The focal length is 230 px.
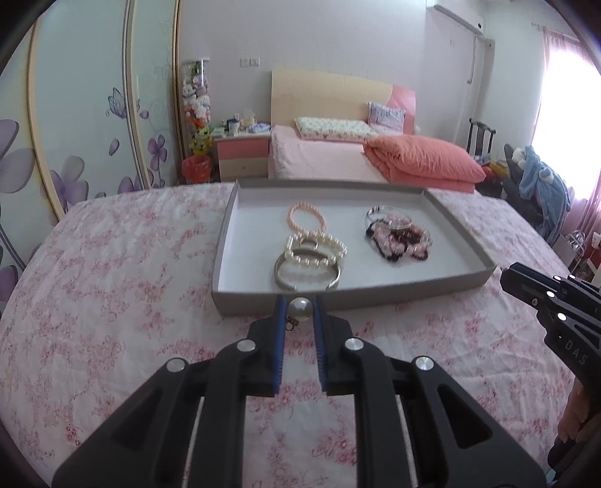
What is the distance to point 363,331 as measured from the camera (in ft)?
0.625

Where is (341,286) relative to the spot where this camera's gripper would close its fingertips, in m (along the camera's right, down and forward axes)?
(0.043, 0.007, 0.099)

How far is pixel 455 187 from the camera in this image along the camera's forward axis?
1132 mm

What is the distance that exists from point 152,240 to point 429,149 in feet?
4.449

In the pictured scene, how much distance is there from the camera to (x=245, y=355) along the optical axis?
0.222ft

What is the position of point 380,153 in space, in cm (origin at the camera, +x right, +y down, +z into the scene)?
(51.7, -58.6, 133.9)

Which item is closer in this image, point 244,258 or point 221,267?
point 221,267

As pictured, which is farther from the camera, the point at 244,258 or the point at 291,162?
the point at 291,162

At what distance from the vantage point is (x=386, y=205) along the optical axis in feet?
1.174

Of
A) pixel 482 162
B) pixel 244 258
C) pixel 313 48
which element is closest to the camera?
pixel 244 258

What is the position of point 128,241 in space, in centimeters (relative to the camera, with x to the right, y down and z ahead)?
(-23.9, -0.5, 25.8)

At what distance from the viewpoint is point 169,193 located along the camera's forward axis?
0.359 m

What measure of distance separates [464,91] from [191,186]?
3.228 metres

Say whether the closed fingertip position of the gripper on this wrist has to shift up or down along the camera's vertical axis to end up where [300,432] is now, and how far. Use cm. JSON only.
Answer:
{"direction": "down", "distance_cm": 9.7}

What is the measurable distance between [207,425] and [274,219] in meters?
0.282

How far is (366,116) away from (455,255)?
6.996ft

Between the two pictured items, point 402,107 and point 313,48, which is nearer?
point 313,48

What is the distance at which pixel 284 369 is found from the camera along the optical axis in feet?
0.527

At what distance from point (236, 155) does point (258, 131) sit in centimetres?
27.5

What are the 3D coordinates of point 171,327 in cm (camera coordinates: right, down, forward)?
(-11.7, 7.5, 17.7)

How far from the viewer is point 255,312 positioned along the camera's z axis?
0.192 m

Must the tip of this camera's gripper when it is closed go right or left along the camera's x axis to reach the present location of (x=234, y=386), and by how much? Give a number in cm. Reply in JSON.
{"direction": "left", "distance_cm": 1.8}

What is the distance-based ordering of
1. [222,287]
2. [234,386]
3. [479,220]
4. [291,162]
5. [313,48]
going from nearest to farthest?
1. [234,386]
2. [222,287]
3. [479,220]
4. [291,162]
5. [313,48]

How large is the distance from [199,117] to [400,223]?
1.966 meters

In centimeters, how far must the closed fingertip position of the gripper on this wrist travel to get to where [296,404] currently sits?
8.2

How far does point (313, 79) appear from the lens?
5.515ft

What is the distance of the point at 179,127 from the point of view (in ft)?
5.700
